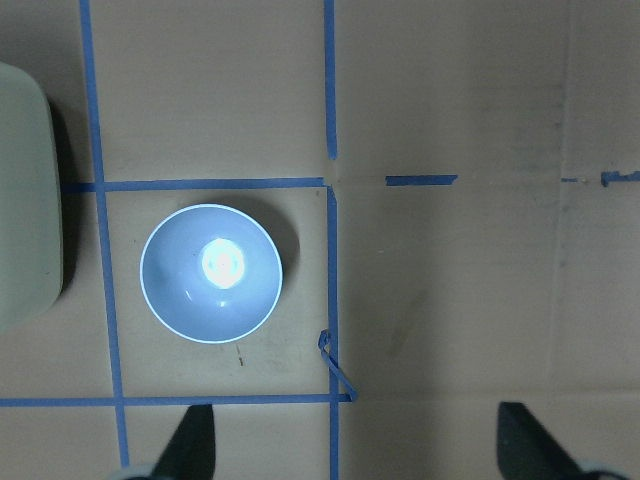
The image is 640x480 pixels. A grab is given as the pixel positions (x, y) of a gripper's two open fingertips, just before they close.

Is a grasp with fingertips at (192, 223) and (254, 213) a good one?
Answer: No

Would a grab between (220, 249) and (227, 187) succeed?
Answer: Yes

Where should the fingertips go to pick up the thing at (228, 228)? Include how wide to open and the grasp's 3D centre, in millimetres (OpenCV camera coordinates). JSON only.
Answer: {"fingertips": [[162, 211], [200, 250]], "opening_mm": 54, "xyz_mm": [-145, -9, 469]}

